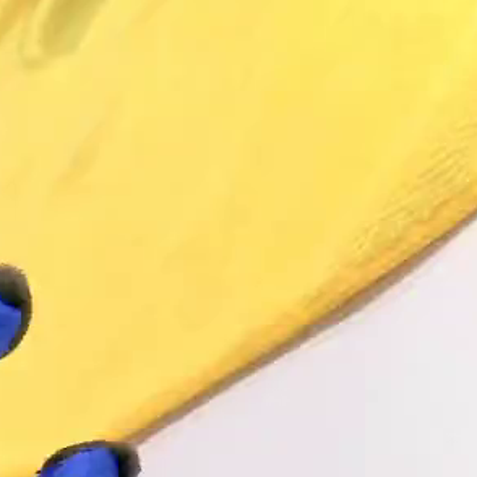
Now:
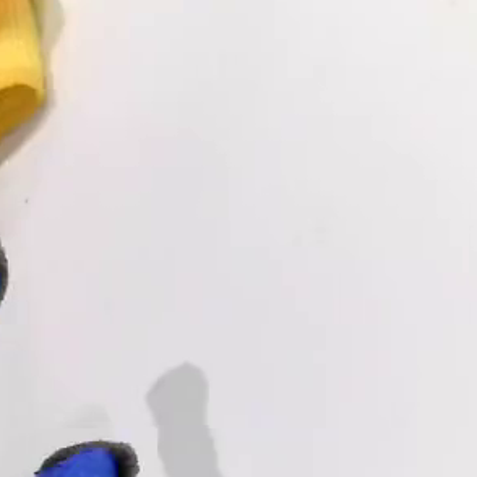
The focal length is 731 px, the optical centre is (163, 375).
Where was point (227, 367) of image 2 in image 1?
out of view
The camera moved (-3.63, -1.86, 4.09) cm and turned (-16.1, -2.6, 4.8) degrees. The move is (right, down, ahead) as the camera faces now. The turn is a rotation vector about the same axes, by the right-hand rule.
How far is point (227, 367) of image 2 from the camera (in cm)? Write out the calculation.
Match in image 1: out of view, so can't triangulate
Estimated depth ~ 18.4 cm
